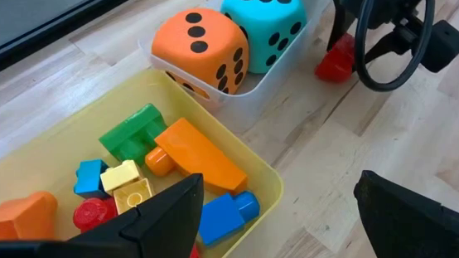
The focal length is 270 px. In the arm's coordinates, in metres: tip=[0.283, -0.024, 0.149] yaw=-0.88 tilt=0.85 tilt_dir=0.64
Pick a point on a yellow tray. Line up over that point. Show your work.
Yellow tray: pixel (265, 179)
Where the gripper would land: (256, 240)
Offset right in the image ≈ 0.006 m
Offset up in the image ≈ 0.046 m
Image right, in the arm's axes = (cos(yaw), sin(yaw)) = (cos(-0.88), sin(-0.88)) = (0.637, -0.771)
Image up, in the arm's axes = (-sin(yaw), cos(yaw)) = (0.771, 0.637)
Move = offset right · image right + offset up · image up = 0.006 · (0.637, -0.771) + 0.046 · (0.771, 0.637) = (0.039, 0.025) m
Goal = tip + move = (0.283, -0.024) + (0.039, 0.025) = (0.322, 0.001) m
Distance to move = √(0.039² + 0.025²) = 0.046 m
Lined up before the move (within 0.02 m)? 0.046 ≥ 0.02, so no
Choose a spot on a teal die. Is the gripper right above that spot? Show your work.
Teal die: pixel (265, 14)
Where the gripper would land: (256, 240)
Offset right in the image ≈ 0.006 m
Offset up in the image ≈ 0.216 m
Image right, in the arm's axes = (cos(yaw), sin(yaw)) = (cos(-0.88), sin(-0.88)) = (0.637, -0.771)
Image up, in the arm's axes = (-sin(yaw), cos(yaw)) = (0.771, 0.637)
Move = offset right · image right + offset up · image up = 0.006 · (0.637, -0.771) + 0.216 · (0.771, 0.637) = (0.170, 0.133) m
Goal = tip + move = (0.283, -0.024) + (0.170, 0.133) = (0.453, 0.109) m
Distance to move = √(0.170² + 0.133²) = 0.216 m
Lined up (within 0.02 m)? 0.216 ≥ 0.02, so no
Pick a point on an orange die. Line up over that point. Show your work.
Orange die: pixel (201, 48)
Where the gripper would land: (256, 240)
Offset right in the image ≈ -0.057 m
Offset up in the image ≈ 0.162 m
Image right, in the arm's axes = (cos(yaw), sin(yaw)) = (cos(-0.88), sin(-0.88)) = (0.637, -0.771)
Image up, in the arm's axes = (-sin(yaw), cos(yaw)) = (0.771, 0.637)
Move = offset right · image right + offset up · image up = -0.057 · (0.637, -0.771) + 0.162 · (0.771, 0.637) = (0.089, 0.147) m
Goal = tip + move = (0.283, -0.024) + (0.089, 0.147) = (0.372, 0.123) m
Distance to move = √(0.089² + 0.147²) = 0.172 m
Lined up before the move (within 0.02 m)? 0.172 ≥ 0.02, so no
